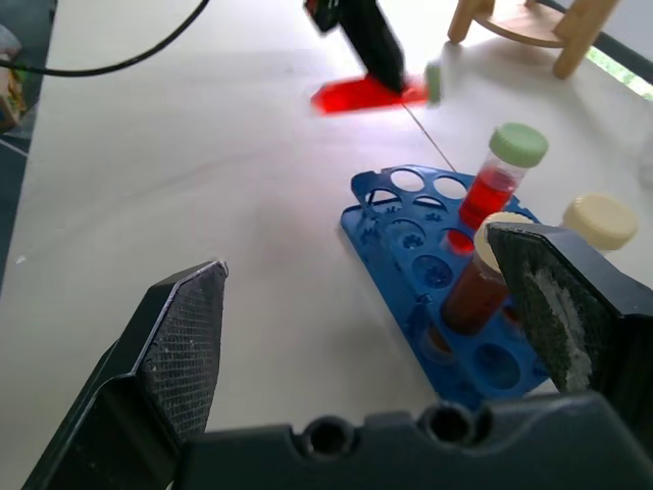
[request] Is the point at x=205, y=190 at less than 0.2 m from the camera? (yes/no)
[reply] no
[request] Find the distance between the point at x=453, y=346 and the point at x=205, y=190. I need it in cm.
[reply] 23.0 cm
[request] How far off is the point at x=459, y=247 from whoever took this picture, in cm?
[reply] 27.7 cm
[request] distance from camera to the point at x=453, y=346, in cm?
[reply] 22.5 cm
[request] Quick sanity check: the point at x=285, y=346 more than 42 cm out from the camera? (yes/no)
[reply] no
